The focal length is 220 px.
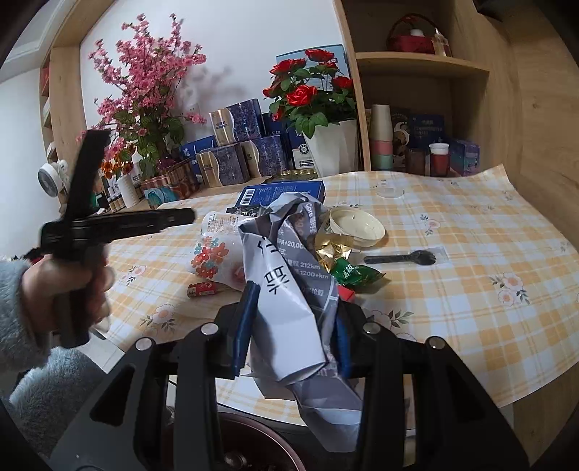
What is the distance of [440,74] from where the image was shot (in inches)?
19.34

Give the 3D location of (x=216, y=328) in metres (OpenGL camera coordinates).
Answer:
(-0.027, -0.036, -0.075)

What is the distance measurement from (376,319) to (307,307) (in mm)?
153

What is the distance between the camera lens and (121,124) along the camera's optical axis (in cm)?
80.7

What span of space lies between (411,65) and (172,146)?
1204 millimetres

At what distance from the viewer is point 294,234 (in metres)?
0.120

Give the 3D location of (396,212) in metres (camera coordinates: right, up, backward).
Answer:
(0.203, 0.037, -0.393)

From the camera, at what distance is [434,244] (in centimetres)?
28.6

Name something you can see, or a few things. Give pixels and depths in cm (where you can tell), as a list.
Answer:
- dark round bin (246, 435)
- black spoon (402, 258): 27.8 cm
- crumpled grey printed paper (286, 290): 9.6 cm
- fluffy sleeve (22, 326)

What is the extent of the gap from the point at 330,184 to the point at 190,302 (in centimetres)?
45.2

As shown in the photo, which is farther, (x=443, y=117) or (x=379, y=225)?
(x=443, y=117)

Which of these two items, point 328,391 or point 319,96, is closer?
point 328,391

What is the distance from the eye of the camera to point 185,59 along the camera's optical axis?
2.202 ft

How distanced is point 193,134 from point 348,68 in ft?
2.803

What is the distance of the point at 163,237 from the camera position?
0.492 metres

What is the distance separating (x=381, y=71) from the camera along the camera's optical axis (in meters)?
0.566

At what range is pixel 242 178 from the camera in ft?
2.902

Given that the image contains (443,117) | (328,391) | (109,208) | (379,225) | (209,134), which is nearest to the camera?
(328,391)
